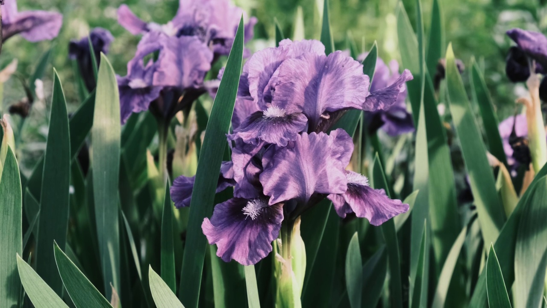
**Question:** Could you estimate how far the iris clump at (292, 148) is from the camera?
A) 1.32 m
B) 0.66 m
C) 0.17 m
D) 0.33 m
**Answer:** D) 0.33 m

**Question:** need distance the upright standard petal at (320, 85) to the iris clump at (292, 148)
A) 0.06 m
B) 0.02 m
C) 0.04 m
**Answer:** C) 0.04 m

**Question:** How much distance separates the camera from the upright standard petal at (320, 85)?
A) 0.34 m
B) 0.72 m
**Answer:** A) 0.34 m

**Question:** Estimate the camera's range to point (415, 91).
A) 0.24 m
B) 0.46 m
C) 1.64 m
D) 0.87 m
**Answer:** B) 0.46 m

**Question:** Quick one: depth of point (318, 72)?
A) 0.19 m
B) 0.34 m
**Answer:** B) 0.34 m

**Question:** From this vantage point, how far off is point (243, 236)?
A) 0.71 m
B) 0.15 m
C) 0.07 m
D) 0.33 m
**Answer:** D) 0.33 m

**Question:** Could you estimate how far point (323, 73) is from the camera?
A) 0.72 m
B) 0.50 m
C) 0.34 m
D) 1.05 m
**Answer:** C) 0.34 m

